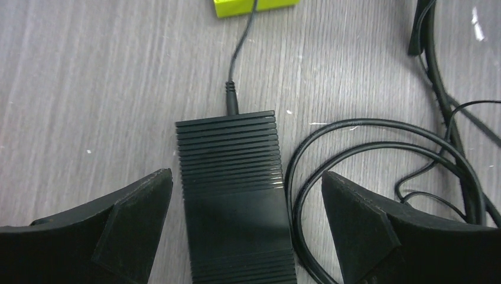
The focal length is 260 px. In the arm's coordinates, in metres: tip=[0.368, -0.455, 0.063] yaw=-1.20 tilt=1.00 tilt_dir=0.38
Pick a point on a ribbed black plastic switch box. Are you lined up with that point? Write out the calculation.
Ribbed black plastic switch box: at (235, 209)
Going straight down, the gripper lands at: (246, 174)
Error right in the image ≈ -0.007 m
Error up in the image ≈ -0.022 m
Image right, in the arm's axes = (cos(yaw), sin(yaw)) = (cos(-1.20), sin(-1.20)) = (0.362, -0.932)
Image up, in the arm's axes = (-sin(yaw), cos(yaw)) = (0.932, 0.362)
Move = error right × image right + error up × image up = -0.007 × (0.362, -0.932) + (-0.022) × (0.932, 0.362) = (-0.023, -0.001) m
Target = tip + move = (0.368, -0.455) + (-0.023, -0.001) = (0.345, -0.456) m
Length of the move = √((-0.023)² + (-0.001)²) = 0.023 m
Lined up (within 0.02 m)? 0.023 ≥ 0.02, so no
